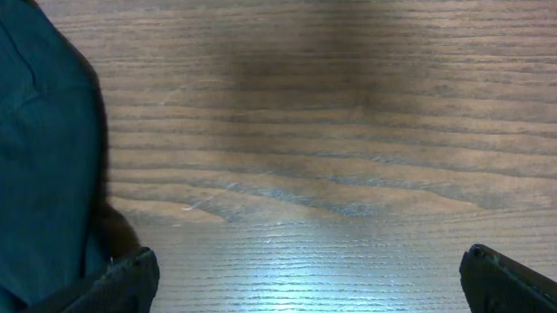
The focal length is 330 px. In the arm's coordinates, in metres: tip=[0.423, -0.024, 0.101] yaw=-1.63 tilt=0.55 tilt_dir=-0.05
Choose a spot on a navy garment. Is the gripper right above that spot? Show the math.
Navy garment: at (45, 247)
Spot straight below the gripper: (310, 218)
Error right in the picture ≈ -0.148 m
Error up in the picture ≈ -0.016 m
Picture right, in the arm's axes = (cos(yaw), sin(yaw)) = (cos(-1.63), sin(-1.63)) = (-0.059, -0.998)
Picture up, in the arm's axes = (-sin(yaw), cos(yaw)) = (0.998, -0.059)
Move = error right * picture right + error up * picture up = -0.148 * (-0.059, -0.998) + (-0.016) * (0.998, -0.059) = (-0.007, 0.149) m
Target = tip + move = (0.423, -0.024) + (-0.007, 0.149) = (0.416, 0.125) m
Length of the move = sqrt((-0.007)^2 + 0.149^2) = 0.149 m
Lined up (within 0.02 m)? 0.149 >= 0.02, so no
